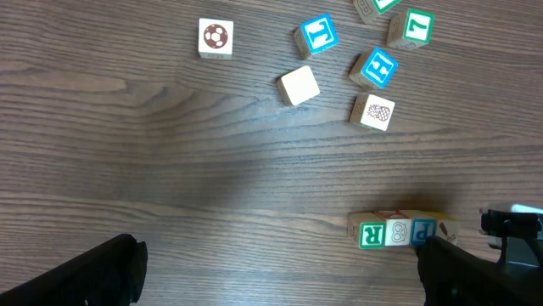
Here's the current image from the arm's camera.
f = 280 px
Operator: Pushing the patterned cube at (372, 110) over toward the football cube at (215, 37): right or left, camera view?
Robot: left
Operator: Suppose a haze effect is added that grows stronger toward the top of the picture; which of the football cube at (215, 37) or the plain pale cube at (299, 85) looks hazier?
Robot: the football cube
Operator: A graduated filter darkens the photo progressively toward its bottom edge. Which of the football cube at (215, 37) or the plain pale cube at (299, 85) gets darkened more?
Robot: the plain pale cube
